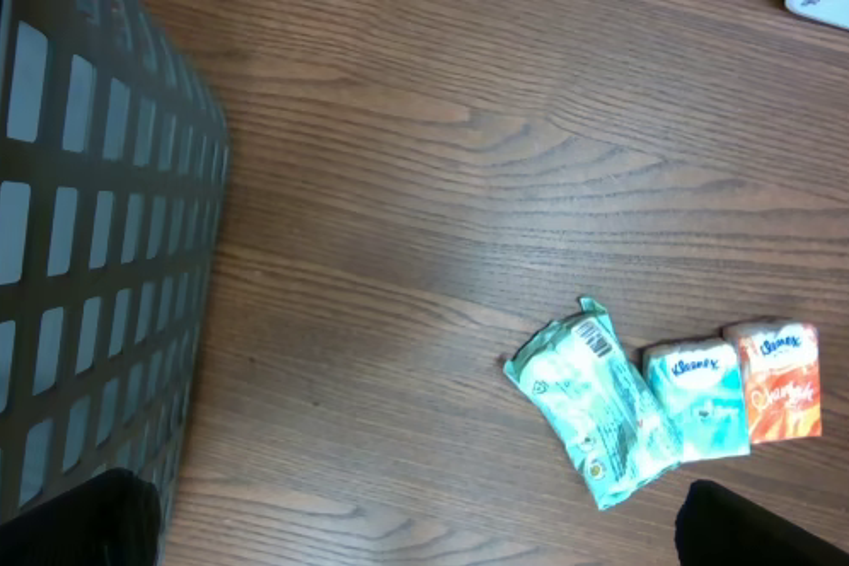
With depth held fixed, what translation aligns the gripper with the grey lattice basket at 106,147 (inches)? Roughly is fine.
left 4 inches; up 2 inches
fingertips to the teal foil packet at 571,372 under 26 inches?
yes
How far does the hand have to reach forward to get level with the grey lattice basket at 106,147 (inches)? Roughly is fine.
~4 inches
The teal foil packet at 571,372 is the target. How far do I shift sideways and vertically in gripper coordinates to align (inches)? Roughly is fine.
right 4 inches; down 5 inches
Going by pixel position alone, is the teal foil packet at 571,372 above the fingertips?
yes
